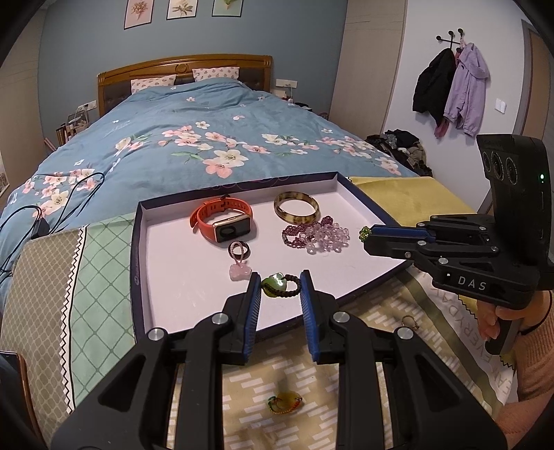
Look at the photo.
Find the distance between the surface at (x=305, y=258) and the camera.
22.6 centimetres or so.
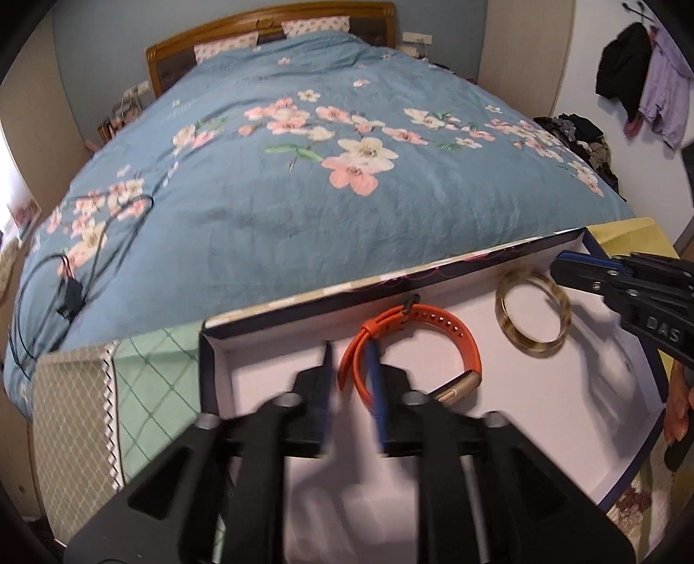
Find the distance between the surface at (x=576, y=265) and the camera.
12.4 centimetres or so.
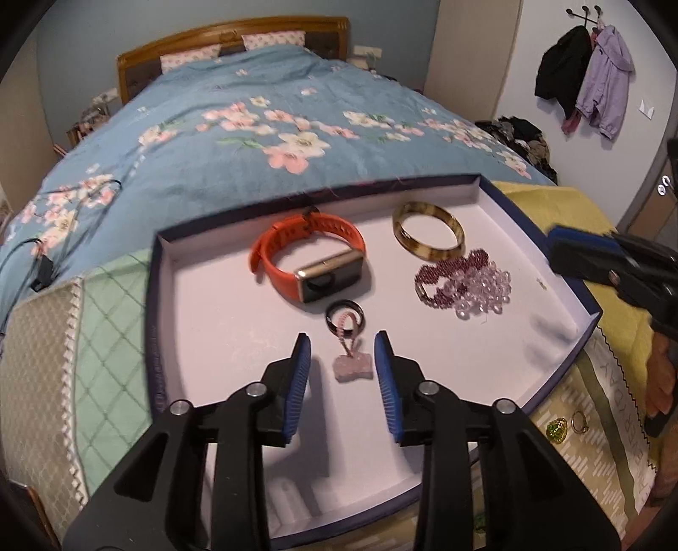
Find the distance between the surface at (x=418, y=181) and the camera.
20.9 centimetres or so.
